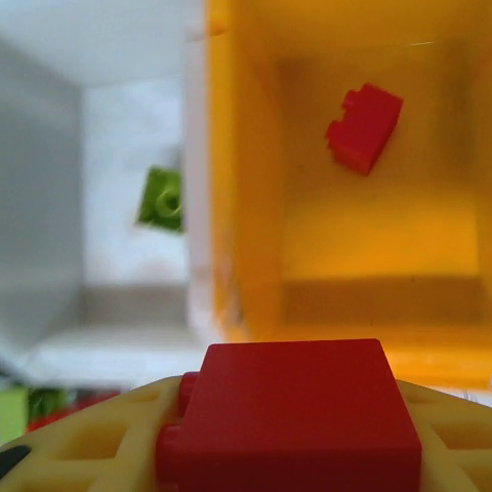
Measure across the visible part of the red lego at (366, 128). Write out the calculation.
Physical size ≈ 2.3 cm
Opposite edges: (344, 116), (388, 140)
Size in pixels = √((388 − 344)² + (140 − 116)²) = 50 px
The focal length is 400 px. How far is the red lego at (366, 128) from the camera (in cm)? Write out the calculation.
Distance = focal length × physical size ÷ size in pixels = 400 × 2.3 ÷ 50 = 18.4 cm
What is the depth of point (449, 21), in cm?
18.1
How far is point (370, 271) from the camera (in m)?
0.204
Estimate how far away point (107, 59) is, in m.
0.214
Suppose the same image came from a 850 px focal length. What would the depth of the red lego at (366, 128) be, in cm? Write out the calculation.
Distance = focal length × physical size ÷ size in pixels = 850 × 2.3 ÷ 50 = 39.1 cm
